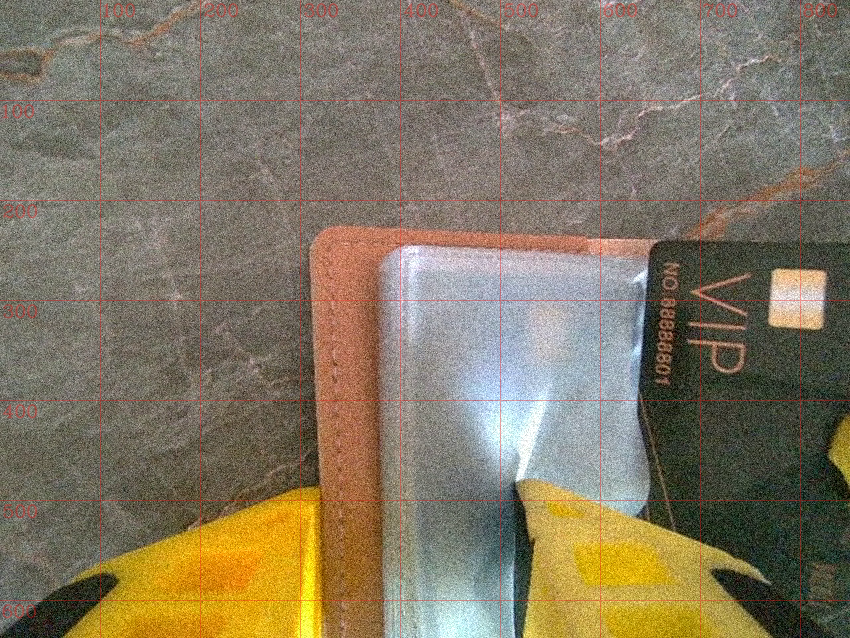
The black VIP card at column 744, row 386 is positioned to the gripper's right.
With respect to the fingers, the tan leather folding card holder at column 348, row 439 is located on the left.
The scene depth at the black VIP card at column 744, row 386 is 4 in.
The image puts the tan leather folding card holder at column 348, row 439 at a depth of 4 in.
